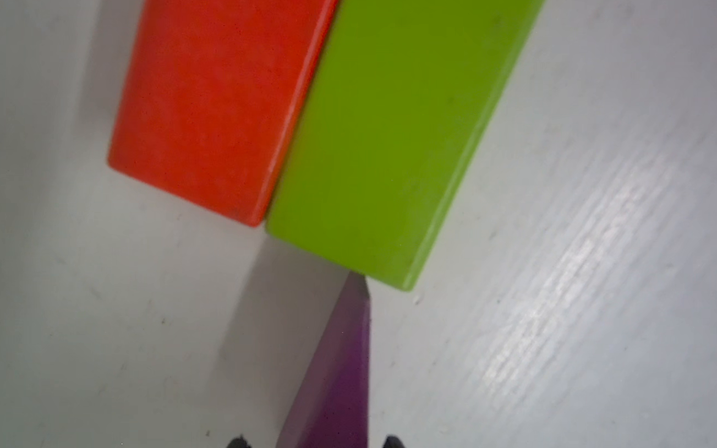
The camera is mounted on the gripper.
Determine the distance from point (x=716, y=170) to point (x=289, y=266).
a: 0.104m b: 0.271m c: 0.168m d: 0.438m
a
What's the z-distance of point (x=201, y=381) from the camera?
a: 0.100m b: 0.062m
a
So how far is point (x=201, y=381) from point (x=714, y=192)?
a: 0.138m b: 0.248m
a
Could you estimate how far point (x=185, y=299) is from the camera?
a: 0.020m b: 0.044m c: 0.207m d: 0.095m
d
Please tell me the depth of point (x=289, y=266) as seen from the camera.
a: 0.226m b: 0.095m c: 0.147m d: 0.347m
b
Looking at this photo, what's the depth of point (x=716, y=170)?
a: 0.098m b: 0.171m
a
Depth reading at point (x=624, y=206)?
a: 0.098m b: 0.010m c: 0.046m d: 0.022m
a
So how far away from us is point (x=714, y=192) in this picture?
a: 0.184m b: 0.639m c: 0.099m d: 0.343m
c
